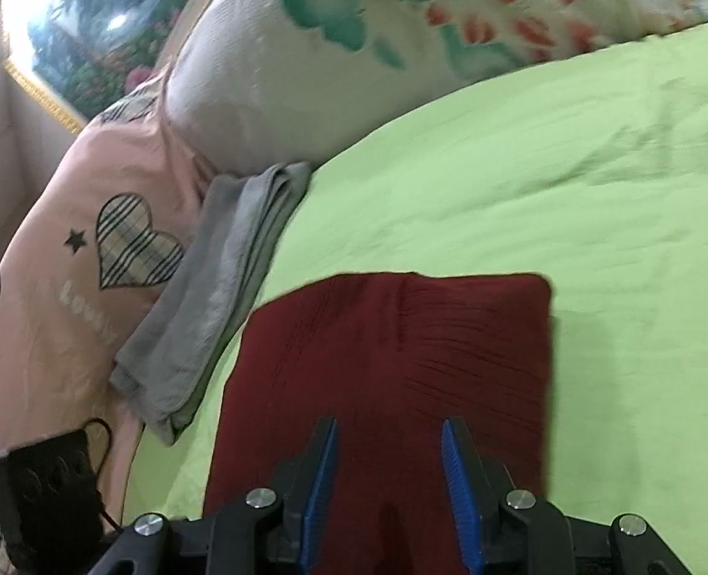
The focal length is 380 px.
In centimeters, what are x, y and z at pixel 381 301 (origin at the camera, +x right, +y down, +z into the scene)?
(1.9, 0.9, 26.0)

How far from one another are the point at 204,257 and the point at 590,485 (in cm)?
70.4

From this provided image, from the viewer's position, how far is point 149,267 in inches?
26.77

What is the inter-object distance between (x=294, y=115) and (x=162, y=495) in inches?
23.61

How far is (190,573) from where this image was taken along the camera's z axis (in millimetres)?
60

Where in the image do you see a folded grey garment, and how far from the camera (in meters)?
(220, 287), 0.568 meters

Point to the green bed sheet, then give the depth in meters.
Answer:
(702, 293), 0.145 meters

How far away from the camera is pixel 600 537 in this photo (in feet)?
0.186

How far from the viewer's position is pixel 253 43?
1.572ft

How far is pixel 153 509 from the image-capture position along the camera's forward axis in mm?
408

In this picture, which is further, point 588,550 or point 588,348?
point 588,348

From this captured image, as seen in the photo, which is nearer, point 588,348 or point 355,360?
point 588,348

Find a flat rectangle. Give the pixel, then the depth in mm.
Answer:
[393, 367], 212 mm

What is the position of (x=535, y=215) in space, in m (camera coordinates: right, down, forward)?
(0.141, -0.060, 0.272)

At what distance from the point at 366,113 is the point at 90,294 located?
21.71 inches

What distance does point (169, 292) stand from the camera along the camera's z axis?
689mm

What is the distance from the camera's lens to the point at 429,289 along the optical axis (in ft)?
0.801

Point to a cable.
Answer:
(110,436)

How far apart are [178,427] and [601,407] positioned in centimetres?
52.3

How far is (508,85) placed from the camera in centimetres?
37.0

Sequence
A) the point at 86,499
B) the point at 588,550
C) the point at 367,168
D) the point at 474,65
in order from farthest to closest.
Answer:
the point at 367,168 > the point at 474,65 > the point at 86,499 > the point at 588,550
